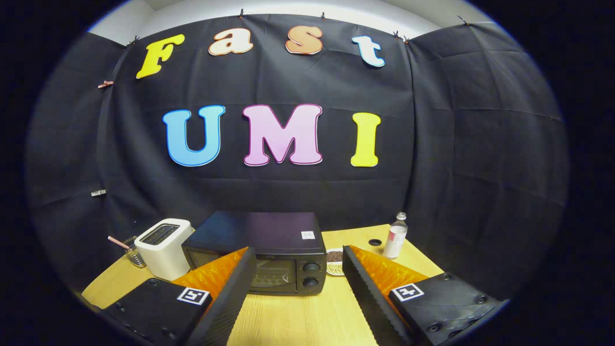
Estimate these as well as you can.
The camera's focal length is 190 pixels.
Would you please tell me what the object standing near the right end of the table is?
A clear bottle with a white cap
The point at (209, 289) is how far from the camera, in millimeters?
74 mm
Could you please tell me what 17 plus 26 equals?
17 plus 26 equals 43.
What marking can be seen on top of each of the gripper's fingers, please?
A black and white square marker
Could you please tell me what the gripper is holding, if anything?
The gripper isn't holding anything; its jaws are open and empty.
